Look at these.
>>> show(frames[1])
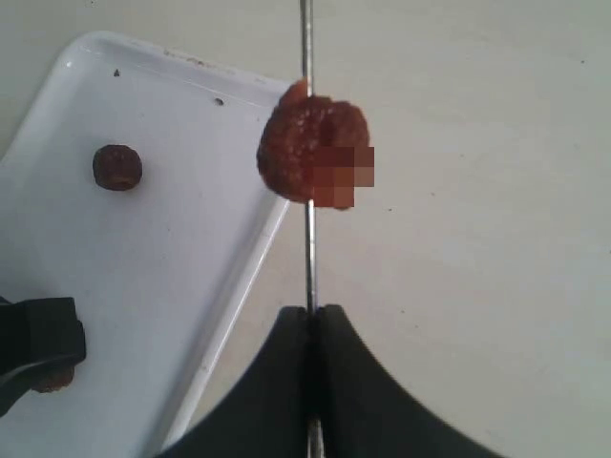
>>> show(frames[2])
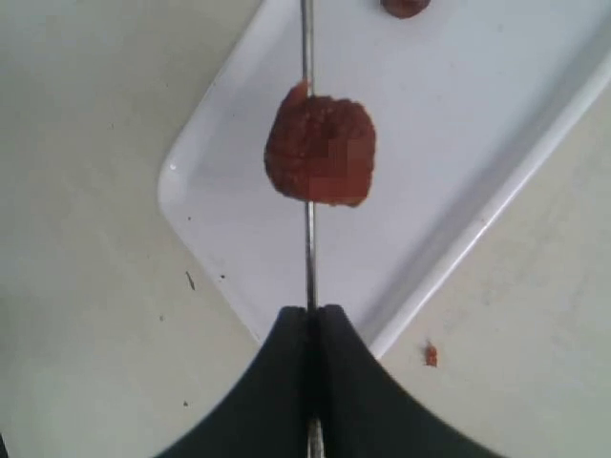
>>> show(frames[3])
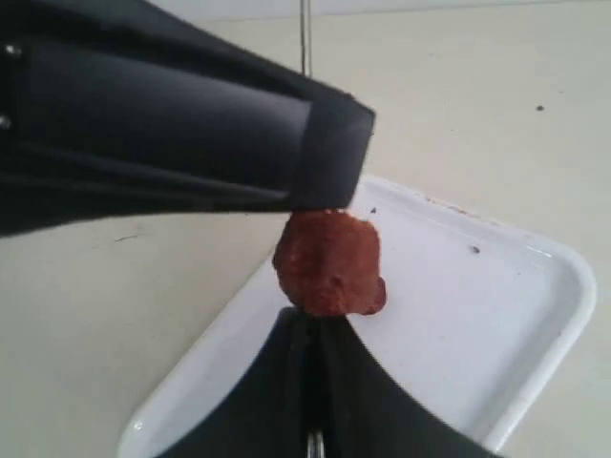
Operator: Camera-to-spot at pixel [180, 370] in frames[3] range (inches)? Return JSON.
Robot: {"result_in": 12.6}
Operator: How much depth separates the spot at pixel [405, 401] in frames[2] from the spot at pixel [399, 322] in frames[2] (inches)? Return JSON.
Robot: {"result_in": 5.0}
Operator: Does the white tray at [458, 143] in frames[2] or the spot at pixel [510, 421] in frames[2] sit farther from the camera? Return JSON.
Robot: {"result": "white tray at [458, 143] in frames[2]"}
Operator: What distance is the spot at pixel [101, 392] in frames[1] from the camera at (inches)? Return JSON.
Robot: {"result_in": 9.5}
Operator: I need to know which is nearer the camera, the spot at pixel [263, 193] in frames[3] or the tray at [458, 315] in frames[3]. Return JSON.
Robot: {"result": "spot at pixel [263, 193] in frames[3]"}
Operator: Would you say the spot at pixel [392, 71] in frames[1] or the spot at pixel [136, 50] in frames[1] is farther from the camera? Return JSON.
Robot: {"result": "spot at pixel [136, 50] in frames[1]"}
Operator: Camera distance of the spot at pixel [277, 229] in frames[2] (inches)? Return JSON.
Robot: {"result_in": 10.1}
